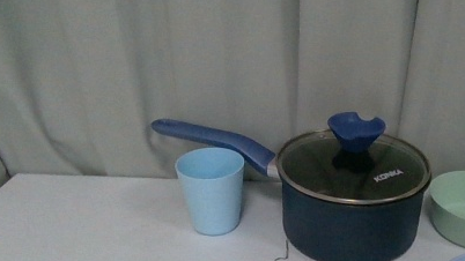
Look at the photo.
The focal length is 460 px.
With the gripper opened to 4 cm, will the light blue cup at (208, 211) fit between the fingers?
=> no
